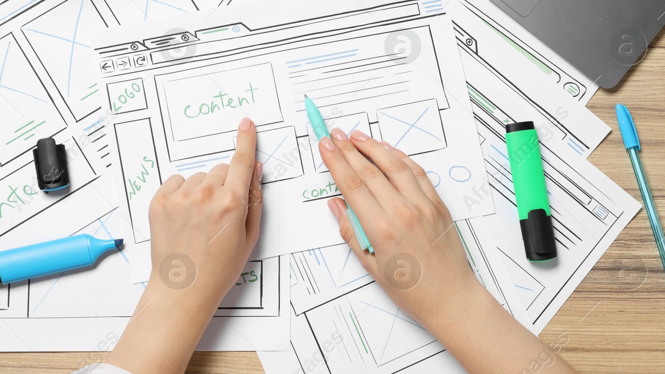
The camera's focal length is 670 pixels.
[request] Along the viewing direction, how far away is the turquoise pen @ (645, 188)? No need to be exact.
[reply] 21 inches
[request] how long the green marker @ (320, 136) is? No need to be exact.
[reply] 5 inches
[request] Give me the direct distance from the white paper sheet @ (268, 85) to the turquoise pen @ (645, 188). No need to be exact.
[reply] 12 inches
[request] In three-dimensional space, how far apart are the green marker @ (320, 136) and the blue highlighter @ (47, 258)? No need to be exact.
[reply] 9 inches
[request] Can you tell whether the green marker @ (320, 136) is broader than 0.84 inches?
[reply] No
